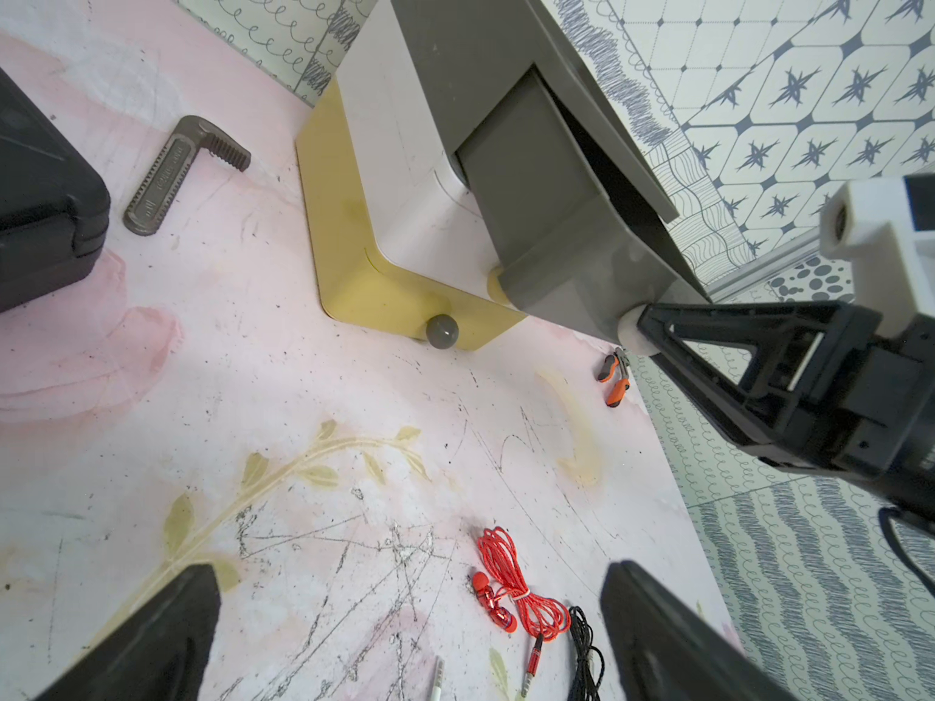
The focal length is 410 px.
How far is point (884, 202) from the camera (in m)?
0.194
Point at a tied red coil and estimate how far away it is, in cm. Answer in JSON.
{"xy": [546, 618], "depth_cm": 34.1}
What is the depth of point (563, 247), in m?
0.184
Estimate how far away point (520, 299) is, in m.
0.202
